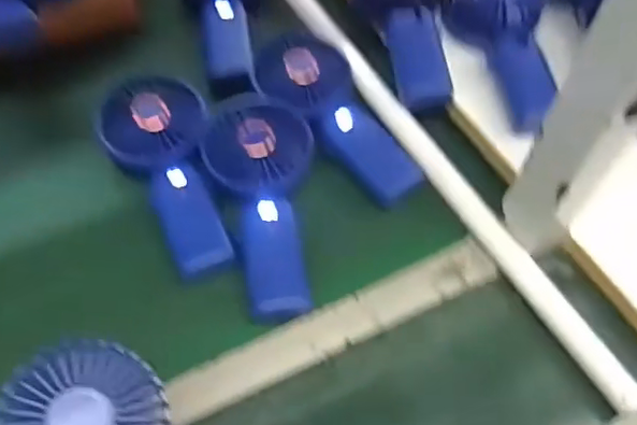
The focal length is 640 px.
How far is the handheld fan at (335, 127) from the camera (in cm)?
55.0
